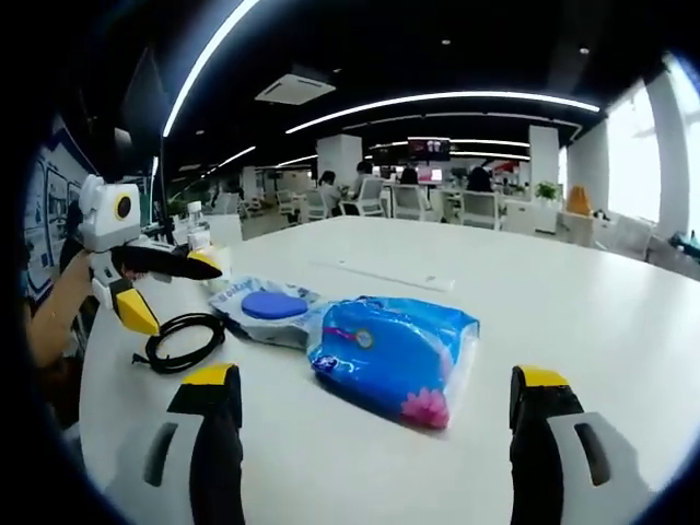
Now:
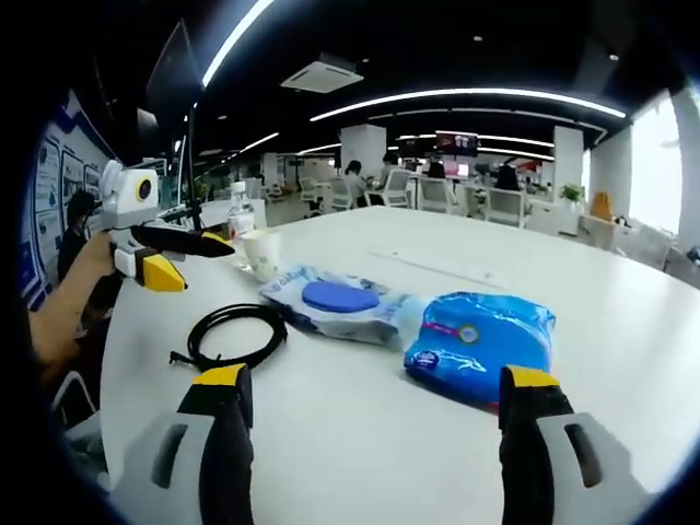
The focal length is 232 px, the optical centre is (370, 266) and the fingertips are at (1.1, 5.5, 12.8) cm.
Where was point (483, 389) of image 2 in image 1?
[379, 392]
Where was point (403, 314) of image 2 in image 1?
[317, 320]
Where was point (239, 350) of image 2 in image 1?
[182, 351]
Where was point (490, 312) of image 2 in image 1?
[384, 316]
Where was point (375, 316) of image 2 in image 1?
[291, 322]
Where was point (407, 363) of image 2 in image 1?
[312, 366]
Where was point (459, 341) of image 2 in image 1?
[357, 346]
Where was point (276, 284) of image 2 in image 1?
[222, 296]
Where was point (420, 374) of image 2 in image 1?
[323, 377]
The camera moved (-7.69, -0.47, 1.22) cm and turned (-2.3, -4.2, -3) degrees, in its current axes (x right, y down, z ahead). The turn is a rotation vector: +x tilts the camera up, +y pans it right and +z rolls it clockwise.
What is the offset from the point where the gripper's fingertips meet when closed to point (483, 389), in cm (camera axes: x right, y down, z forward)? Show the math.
Match in image 1: (379, 392)
Lens distortion: too large to triangulate
Depth ≈ 15.0 cm
Right of the camera ≈ 9.1 cm
Down from the camera ≈ 9.9 cm
Offset = (right, down, depth) − fingertips = (9.1, 9.9, 15.0) − (1.1, 5.5, 12.8) = (8.0, 4.4, 2.2) cm
Between the fingers? no
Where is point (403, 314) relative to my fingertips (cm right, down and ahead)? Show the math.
Match in image 1: (317, 320)
Lens distortion: small
Without the rotation = (317, 320) rotated by (2.3, 4.2, 3) degrees = (333, 307)
Shift in x = 333 − 403 = -70 px
Pixels from centre = 333 − 370 = -37 px
Depth = (focal length × move right − pixels from centre × move ahead) ÷ shift = (232 × (-7.69) − (-37) × 1.22) ÷ (-70) = (-1784.08 − (-45.14)) ÷ (-70) = -1738.94 ÷ (-70) = 24.8 cm
Right of the camera = (x − centre x) × depth ÷ focal length = (403 − 370) × 24.8 ÷ 232 = 3.5 cm
Down from the camera = (y − centre y) × depth ÷ focal length = (314 − 266) × 24.8 ÷ 232 = 5.1 cm
Offset = (right, down, depth) − fingertips = (3.5, 5.1, 24.8) − (1.1, 5.5, 12.8) = (2.4, -0.4, 12.0) cm
Between the fingers? no
